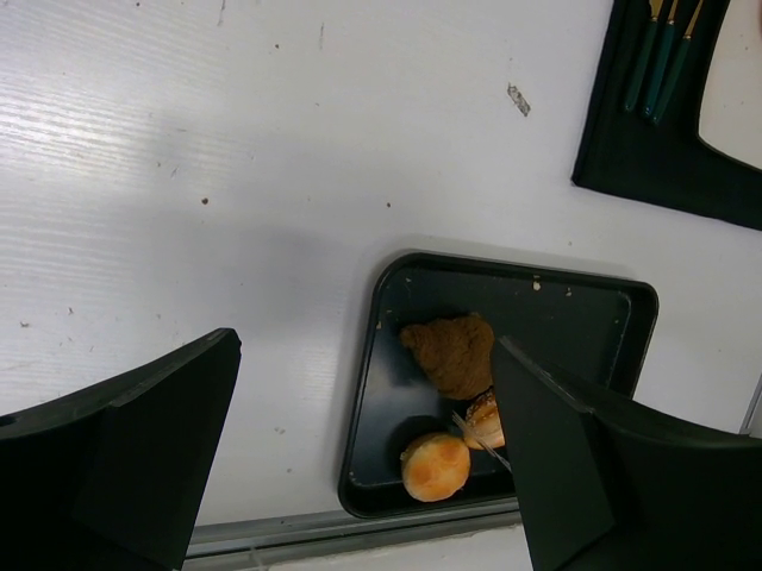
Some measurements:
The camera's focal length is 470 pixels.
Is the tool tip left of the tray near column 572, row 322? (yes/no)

Yes.

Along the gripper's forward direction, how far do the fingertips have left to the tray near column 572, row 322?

0.200 meters.

